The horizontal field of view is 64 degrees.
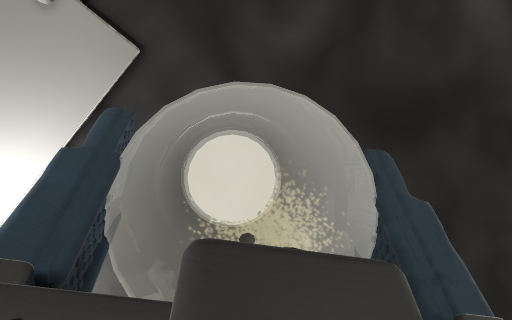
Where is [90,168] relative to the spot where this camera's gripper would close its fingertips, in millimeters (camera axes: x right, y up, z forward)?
(-42, -2, -44)

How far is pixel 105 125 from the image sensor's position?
132mm

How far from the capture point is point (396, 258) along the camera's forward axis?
11.2 cm

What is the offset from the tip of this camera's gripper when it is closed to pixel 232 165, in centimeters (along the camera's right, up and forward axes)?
(-0.9, -0.3, 6.6)

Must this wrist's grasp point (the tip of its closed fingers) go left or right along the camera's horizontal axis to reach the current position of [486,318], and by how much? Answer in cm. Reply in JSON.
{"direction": "right", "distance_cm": 5.5}

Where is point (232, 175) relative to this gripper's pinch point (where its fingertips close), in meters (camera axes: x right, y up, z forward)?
(-0.009, -0.008, 0.067)

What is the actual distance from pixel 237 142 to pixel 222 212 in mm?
39

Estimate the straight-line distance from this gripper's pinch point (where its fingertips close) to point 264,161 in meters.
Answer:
0.068

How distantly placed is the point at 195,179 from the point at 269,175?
0.040 metres

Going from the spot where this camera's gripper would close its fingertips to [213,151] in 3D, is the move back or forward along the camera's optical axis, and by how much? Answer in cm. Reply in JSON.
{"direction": "forward", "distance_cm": 6.4}

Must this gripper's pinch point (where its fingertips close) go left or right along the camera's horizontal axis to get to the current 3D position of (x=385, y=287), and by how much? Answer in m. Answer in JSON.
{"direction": "right", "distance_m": 0.020}

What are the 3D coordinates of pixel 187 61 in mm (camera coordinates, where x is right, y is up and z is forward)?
(-42, 61, 254)

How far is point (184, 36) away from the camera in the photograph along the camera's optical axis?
0.253 metres

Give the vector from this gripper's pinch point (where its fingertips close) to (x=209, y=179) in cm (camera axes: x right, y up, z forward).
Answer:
(-2.2, -1.0, 6.6)

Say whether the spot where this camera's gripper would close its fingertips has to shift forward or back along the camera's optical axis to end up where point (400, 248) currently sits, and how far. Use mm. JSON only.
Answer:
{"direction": "back", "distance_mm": 46}

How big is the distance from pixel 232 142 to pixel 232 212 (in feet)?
0.126

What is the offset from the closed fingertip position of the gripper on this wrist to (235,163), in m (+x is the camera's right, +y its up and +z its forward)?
(-0.008, -0.002, 0.066)

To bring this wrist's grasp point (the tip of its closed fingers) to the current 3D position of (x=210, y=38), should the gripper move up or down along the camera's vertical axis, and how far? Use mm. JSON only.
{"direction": "up", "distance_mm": 75}

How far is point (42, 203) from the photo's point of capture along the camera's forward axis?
0.098 metres

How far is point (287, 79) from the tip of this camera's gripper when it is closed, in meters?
0.118
